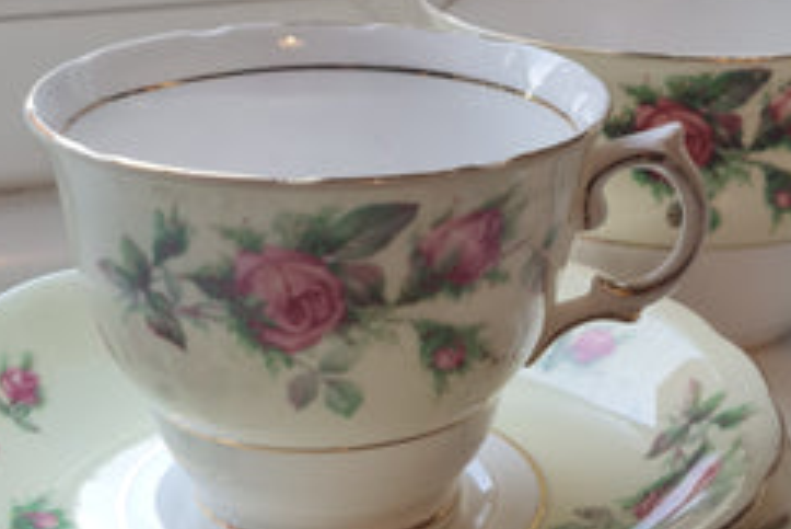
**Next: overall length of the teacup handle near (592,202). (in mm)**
44 millimeters.

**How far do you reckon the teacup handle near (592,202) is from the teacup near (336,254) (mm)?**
53 millimeters.

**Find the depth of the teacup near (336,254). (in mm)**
429 millimeters.

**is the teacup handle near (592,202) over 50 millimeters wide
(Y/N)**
N.

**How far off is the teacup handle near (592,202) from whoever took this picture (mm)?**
466 millimeters.

